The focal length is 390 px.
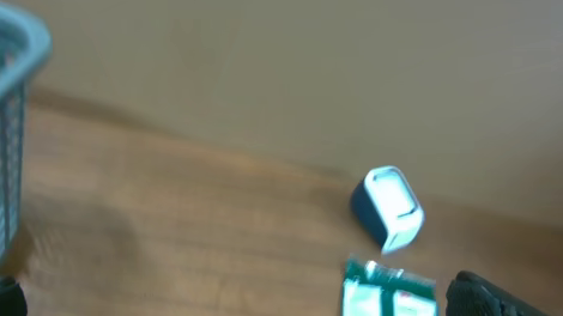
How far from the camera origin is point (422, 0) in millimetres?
588

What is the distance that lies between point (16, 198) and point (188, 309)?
0.798ft

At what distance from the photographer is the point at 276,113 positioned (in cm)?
70.3

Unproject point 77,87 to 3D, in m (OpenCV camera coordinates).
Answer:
(-0.359, -0.123, 0.651)

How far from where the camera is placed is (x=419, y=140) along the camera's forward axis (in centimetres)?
75.7

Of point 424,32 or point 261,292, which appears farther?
point 424,32

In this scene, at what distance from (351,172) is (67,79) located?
560mm

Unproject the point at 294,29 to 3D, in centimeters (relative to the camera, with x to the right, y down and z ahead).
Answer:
(1.8, -19.9, 60.5)

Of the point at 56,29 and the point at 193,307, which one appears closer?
the point at 193,307

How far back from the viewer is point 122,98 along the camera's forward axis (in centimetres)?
67.0

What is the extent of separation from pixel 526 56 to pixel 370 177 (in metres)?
0.310

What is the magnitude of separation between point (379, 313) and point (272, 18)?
1.495ft

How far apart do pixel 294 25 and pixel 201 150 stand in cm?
28.2

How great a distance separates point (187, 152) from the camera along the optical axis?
70.6 centimetres

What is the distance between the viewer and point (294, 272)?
58.2cm

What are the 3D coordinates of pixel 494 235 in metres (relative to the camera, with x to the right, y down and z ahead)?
(0.427, 0.157, 0.824)

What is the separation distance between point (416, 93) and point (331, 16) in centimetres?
21.0

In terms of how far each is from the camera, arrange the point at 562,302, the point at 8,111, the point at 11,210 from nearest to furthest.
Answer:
the point at 8,111 < the point at 11,210 < the point at 562,302

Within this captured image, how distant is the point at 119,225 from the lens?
53.9cm

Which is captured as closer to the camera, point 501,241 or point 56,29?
point 56,29

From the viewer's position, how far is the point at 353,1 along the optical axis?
0.583m

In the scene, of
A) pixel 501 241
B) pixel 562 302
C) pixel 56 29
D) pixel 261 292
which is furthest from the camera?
pixel 501 241

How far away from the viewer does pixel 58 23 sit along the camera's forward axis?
1.891 ft
